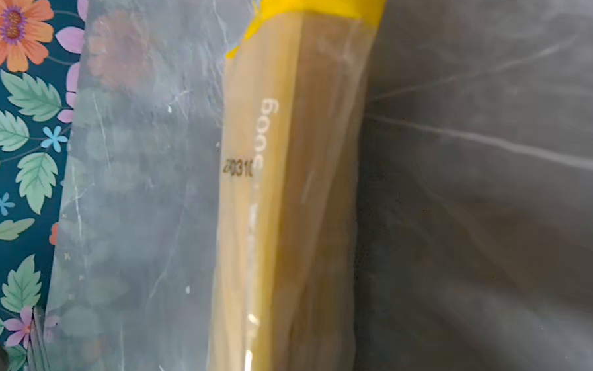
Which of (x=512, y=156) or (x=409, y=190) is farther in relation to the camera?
(x=409, y=190)

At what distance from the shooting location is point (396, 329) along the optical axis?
0.422 feet

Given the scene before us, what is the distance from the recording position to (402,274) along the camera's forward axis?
128mm

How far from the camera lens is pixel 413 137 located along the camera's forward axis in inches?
5.05

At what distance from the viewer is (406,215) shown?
12.9 cm

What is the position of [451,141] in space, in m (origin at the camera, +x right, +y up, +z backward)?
(0.039, 0.011, -0.120)

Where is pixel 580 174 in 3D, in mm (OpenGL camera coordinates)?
(57, 2, -97)

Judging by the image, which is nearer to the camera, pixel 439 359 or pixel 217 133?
pixel 439 359

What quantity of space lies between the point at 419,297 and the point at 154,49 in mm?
245

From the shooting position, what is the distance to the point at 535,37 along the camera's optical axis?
0.105m

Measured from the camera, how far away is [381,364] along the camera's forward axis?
5.19 inches

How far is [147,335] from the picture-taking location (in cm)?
26.3

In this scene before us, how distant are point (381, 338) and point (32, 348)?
61.2 centimetres

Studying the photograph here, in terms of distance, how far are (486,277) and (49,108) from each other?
1.937 ft

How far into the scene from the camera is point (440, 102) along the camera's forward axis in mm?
123

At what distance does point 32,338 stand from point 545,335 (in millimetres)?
649

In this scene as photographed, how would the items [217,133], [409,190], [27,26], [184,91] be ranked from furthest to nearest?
[27,26] → [184,91] → [217,133] → [409,190]

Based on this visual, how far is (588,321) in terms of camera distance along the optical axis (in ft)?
0.312

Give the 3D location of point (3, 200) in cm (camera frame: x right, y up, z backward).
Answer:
(-38.5, -1.8, -54.6)

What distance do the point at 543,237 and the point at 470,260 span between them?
0.017 metres

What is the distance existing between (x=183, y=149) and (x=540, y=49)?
18.4cm

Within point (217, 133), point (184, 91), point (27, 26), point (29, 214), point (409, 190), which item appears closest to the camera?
point (409, 190)
